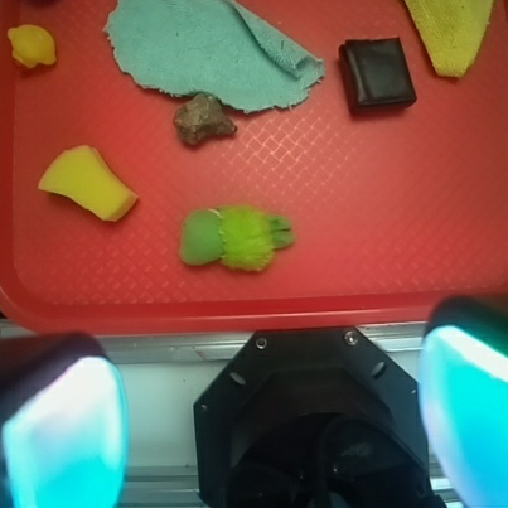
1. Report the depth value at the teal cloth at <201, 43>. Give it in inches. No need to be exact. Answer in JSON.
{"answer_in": 12}
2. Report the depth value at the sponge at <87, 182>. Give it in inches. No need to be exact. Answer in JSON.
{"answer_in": 11}
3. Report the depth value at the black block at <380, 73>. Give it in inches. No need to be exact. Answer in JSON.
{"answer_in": 11}
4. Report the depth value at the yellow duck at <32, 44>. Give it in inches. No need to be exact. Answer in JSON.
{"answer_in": 11}
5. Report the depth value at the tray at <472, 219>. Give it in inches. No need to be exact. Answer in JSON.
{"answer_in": 12}
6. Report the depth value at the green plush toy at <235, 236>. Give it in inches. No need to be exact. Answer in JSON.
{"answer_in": 10}
